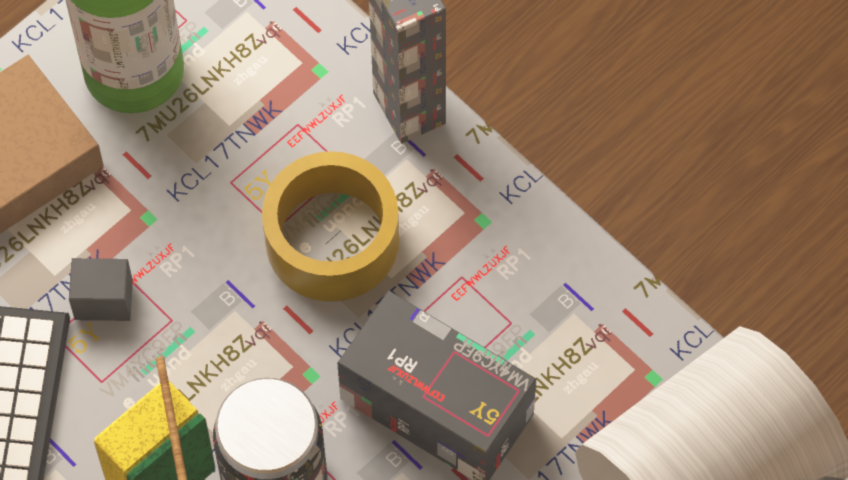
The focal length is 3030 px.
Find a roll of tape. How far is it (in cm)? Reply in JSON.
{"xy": [326, 180], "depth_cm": 220.8}
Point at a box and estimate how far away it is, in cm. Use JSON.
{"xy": [409, 64], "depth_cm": 213.4}
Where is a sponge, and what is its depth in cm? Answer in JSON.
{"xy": [150, 441], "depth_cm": 175.4}
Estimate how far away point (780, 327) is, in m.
3.197
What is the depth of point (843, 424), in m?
3.152
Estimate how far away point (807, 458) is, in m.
1.692
